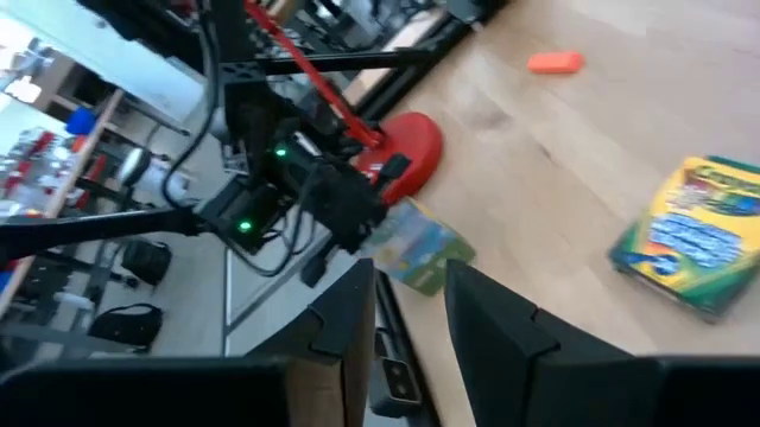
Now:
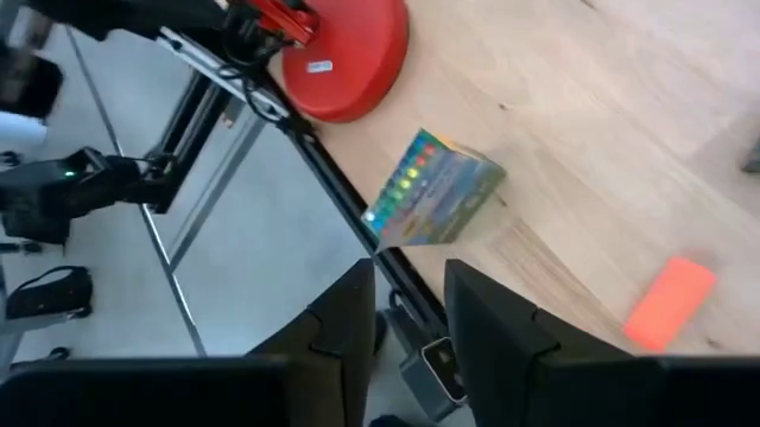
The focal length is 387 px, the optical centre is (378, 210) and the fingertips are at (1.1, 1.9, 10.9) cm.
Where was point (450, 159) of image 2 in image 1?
[416, 214]
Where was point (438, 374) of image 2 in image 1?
[389, 381]
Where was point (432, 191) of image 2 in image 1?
[401, 233]
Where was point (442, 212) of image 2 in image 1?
[414, 258]
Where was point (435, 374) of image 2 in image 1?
[386, 381]
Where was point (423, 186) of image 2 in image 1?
[395, 227]
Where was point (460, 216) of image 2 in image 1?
[433, 272]
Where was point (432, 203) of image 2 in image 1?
[404, 244]
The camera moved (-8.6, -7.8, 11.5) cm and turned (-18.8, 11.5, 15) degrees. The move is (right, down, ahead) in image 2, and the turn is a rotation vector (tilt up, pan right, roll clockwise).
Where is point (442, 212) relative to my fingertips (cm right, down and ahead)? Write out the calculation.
In image 1: (414, 258)
Lens distortion: small
With the camera's turn undone = (414, 258) rotated by (18.8, -11.5, -15) degrees = (331, 130)
Shift in x = 331 - 442 = -111 px
Pixels from centre = 331 - 378 = -47 px
Depth = (focal length * move right - pixels from centre * move ahead) / shift = (387 * (-8.6) - (-47) * 11.5) / (-111) = (-3328.2 - (-540.5)) / (-111) = -2787.7 / (-111) = 25.1 cm
Right of the camera = (x - centre x) * depth / focal length = (442 - 378) * 25.1 / 387 = 4.2 cm
Down from the camera = (y - centre y) * depth / focal length = (212 - 210) * 25.1 / 387 = 0.1 cm
Offset = (right, down, depth) - fingertips = (4.2, 0.1, 25.1) - (1.1, 1.9, 10.9) = (3.1, -1.8, 14.2) cm
Is that point where the fingertips would close? no
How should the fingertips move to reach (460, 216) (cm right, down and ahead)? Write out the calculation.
In image 1: (433, 272)
Lens distortion: small
With the camera's turn undone = (433, 272) rotated by (18.8, -11.5, -15) degrees = (353, 139)
Shift in x = 353 - 460 = -107 px
Pixels from centre = 353 - 378 = -25 px
Depth = (focal length * move right - pixels from centre * move ahead) / shift = (387 * (-8.6) - (-25) * 11.5) / (-107) = (-3328.2 - (-287.5)) / (-107) = -3040.7 / (-107) = 28.4 cm
Right of the camera = (x - centre x) * depth / focal length = (460 - 378) * 28.4 / 387 = 6.0 cm
Down from the camera = (y - centre y) * depth / focal length = (216 - 210) * 28.4 / 387 = 0.4 cm
Offset = (right, down, depth) - fingertips = (6.0, 0.4, 28.4) - (1.1, 1.9, 10.9) = (4.9, -1.5, 17.5) cm
Is that point where the fingertips would close? no
